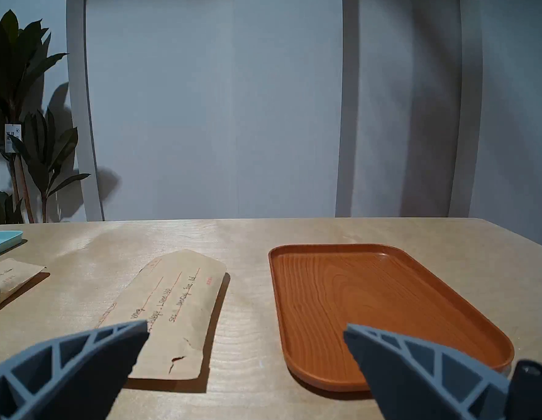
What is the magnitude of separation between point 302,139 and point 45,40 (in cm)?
133.0

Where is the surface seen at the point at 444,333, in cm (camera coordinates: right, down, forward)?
(13.9, 9.5, 22.2)

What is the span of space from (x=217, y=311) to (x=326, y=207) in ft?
4.391

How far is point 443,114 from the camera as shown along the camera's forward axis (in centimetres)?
171.3

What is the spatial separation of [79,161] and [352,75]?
4.882 ft

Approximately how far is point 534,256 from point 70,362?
0.547 metres

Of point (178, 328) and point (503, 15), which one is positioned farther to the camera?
point (503, 15)

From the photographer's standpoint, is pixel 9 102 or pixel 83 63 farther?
pixel 83 63

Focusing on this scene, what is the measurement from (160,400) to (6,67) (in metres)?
1.515

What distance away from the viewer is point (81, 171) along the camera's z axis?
1398mm

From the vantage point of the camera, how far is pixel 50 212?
1394mm

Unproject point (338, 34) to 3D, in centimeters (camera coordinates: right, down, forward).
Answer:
(31.9, -82.1, 138.4)

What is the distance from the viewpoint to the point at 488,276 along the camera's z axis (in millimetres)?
331

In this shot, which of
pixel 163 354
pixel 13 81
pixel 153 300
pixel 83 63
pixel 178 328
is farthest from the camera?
pixel 83 63

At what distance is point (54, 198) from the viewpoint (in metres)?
1.383

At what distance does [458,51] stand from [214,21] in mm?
1383

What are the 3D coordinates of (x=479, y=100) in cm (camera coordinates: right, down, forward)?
(112.8, -60.0, 153.8)

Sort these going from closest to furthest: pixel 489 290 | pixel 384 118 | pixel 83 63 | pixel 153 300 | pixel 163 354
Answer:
pixel 163 354 < pixel 153 300 < pixel 489 290 < pixel 83 63 < pixel 384 118

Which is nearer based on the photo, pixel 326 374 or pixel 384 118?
pixel 326 374

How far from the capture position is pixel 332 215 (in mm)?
1557

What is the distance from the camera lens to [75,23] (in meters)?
1.301

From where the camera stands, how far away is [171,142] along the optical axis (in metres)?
1.582

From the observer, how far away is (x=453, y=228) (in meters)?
0.521
